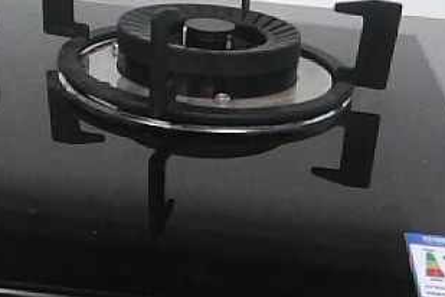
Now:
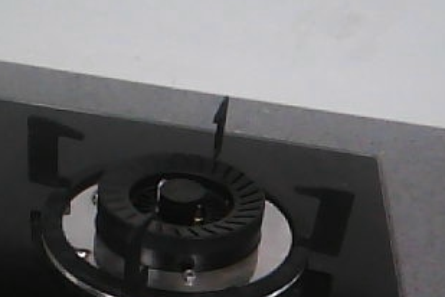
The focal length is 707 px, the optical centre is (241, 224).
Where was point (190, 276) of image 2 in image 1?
[224, 98]
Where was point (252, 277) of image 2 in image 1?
[293, 101]
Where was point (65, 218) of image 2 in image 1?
[84, 59]
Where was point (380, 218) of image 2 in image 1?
[426, 75]
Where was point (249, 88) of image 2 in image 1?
out of view
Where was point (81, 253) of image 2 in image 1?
[102, 82]
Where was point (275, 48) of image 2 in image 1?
out of view
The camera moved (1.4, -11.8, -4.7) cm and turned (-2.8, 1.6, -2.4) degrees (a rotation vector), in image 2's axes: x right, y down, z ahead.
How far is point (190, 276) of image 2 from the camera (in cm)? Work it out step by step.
In image 1: (224, 98)
Lens distortion: small
Corrected for the turn = (224, 98) rotated by (2.8, -1.6, 2.4) degrees = (210, 61)
Shift in y = 61 - 276 = -215 px
Pixels from centre = 61 - 224 = -163 px
Depth = (focal length * move down - pixels from centre * move ahead) / shift = (707 * (-11.8) - (-163) * (-4.7)) / (-215) = (-8342.6 - 766.1) / (-215) = -9108.7 / (-215) = 42.4 cm
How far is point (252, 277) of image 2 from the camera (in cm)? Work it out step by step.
In image 1: (293, 101)
Lens distortion: small
Corrected for the turn = (293, 101) rotated by (2.8, -1.6, 2.4) degrees = (279, 67)
Shift in y = 67 - 277 = -210 px
Pixels from centre = 67 - 224 = -157 px
Depth = (focal length * move down - pixels from centre * move ahead) / shift = (707 * (-11.8) - (-157) * (-4.7)) / (-210) = (-8342.6 - 737.9) / (-210) = -9080.5 / (-210) = 43.2 cm
